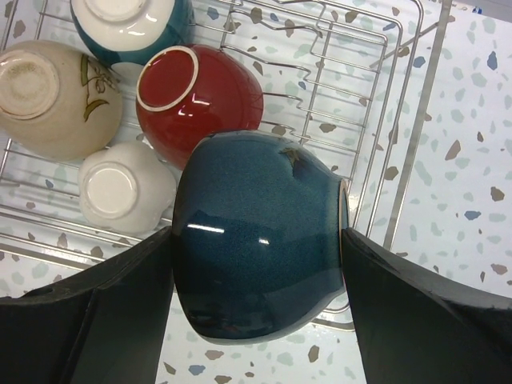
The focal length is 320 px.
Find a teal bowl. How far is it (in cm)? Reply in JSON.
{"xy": [256, 241], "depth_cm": 12.2}
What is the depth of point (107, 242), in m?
0.36
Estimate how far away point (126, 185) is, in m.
0.29
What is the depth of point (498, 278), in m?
0.37
